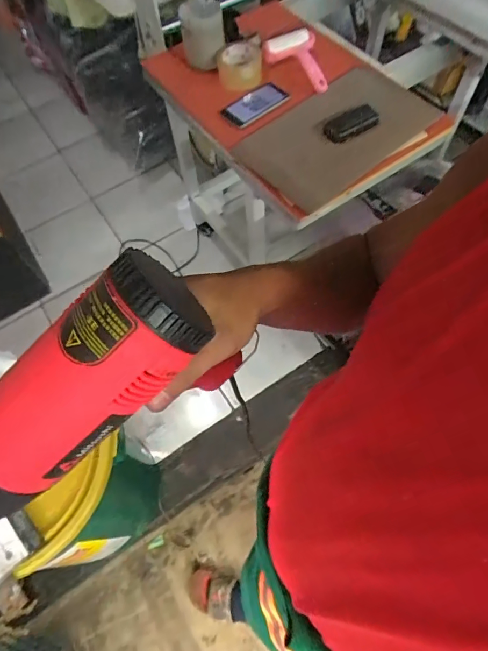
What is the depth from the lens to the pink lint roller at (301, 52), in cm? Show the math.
Edges: (301, 28), (319, 93)
Actual span across the view ≈ 15.5 cm
Span in the image = √((319 - 301)² + (93 - 28)²) = 67 px
Focal length ≈ 410 px
Depth = focal length · actual span / span in the image = 410 · 15.5 / 67 = 94.9 cm
